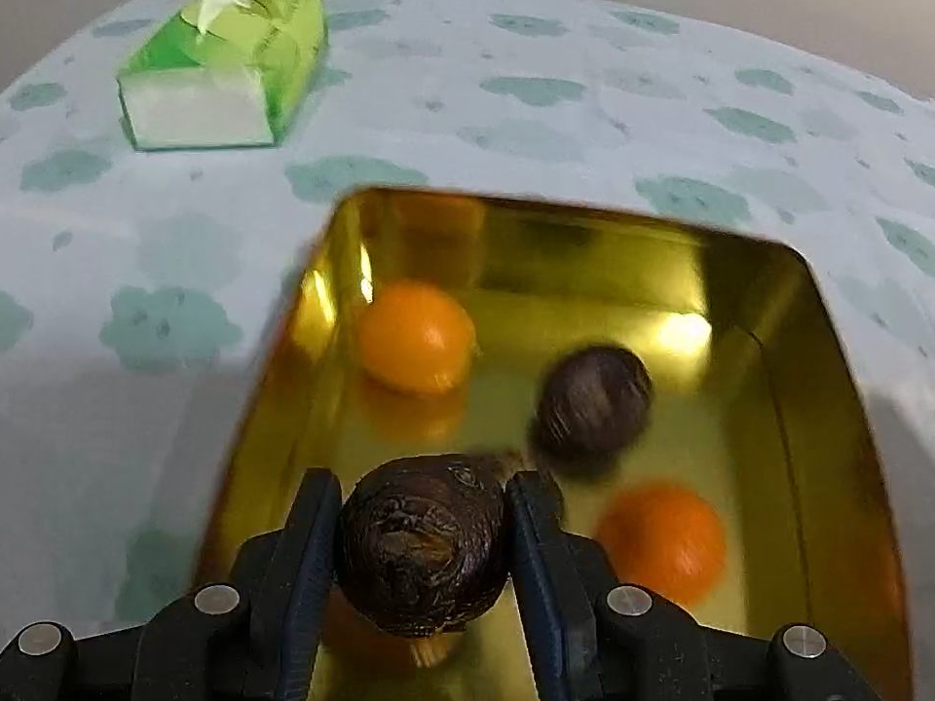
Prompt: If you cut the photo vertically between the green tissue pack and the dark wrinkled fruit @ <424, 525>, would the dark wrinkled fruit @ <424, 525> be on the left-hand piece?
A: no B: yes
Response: A

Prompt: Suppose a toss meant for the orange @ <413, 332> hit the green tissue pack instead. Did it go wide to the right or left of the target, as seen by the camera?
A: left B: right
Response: A

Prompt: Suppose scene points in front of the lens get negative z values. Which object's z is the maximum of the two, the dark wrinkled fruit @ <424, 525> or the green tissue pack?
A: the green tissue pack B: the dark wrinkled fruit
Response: B

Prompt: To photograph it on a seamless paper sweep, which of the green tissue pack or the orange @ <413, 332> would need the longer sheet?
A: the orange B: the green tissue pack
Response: B

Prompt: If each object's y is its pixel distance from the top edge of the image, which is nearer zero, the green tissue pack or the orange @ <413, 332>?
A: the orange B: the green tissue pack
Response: B

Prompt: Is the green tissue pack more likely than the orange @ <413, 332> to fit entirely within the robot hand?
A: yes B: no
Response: B

